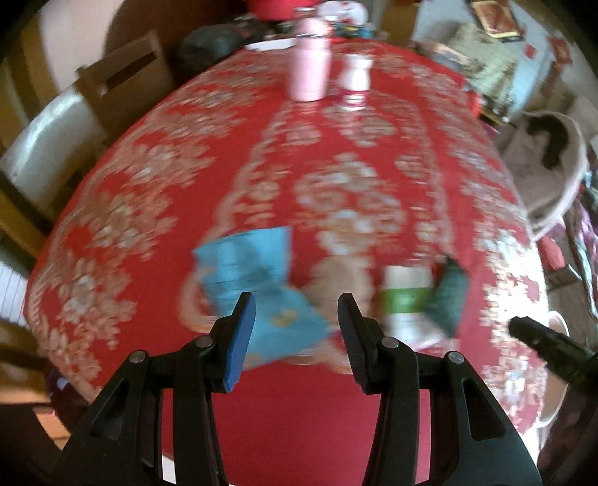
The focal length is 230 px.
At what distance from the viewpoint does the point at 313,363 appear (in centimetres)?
17.1

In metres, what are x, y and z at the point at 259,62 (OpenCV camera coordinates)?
(-0.102, -0.513, 0.497)

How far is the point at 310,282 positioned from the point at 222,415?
13.6 centimetres

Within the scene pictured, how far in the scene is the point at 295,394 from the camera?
0.158 metres

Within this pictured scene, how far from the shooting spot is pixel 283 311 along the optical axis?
0.553 feet

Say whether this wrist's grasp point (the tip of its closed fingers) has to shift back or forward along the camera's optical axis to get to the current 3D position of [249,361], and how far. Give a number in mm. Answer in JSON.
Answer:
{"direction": "forward", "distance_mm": 21}

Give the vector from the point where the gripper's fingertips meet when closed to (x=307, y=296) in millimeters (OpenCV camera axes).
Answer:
(9, 4, 41)

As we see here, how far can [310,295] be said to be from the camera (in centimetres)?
17.1

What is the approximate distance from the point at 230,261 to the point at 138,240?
12.4cm

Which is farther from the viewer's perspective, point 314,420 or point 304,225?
point 304,225

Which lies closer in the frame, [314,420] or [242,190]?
[314,420]

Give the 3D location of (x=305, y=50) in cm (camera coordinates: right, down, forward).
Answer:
(1.6, -31.9, 27.9)

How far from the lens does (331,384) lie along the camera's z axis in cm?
16.3

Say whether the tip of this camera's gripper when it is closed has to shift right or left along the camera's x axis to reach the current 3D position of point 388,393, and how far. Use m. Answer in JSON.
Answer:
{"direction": "right", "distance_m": 0.028}

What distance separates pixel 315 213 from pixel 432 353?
0.622 feet

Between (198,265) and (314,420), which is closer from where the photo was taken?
(314,420)

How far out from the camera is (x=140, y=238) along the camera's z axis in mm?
215

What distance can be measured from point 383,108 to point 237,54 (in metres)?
0.543

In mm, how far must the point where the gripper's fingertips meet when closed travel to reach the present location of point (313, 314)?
40

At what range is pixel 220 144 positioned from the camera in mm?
294

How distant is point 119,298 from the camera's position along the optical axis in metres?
0.181

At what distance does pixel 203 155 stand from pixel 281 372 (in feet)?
0.913

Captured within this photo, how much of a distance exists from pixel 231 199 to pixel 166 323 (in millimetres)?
148

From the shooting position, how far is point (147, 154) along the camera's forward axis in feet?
0.934

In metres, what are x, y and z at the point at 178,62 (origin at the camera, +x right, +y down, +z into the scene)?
(-0.450, -0.702, 0.591)

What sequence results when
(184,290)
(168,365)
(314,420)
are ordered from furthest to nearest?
(184,290) → (314,420) → (168,365)

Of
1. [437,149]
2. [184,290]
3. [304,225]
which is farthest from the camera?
[437,149]
